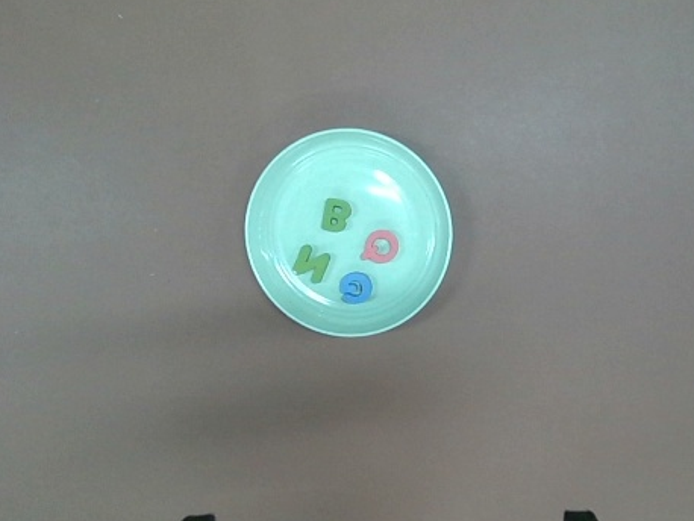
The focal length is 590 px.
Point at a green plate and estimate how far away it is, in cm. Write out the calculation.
Location: (350, 223)
Endpoints: (246, 232), (452, 232)
Apparent size = 452 − 246 = 206 px
Real size ≈ 19.7 cm
Distance = focal length × real size ÷ apparent size = 590 × 19.7 ÷ 206 = 56.4 cm
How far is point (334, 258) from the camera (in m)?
0.586
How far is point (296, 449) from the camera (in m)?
0.625
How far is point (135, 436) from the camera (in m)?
0.622
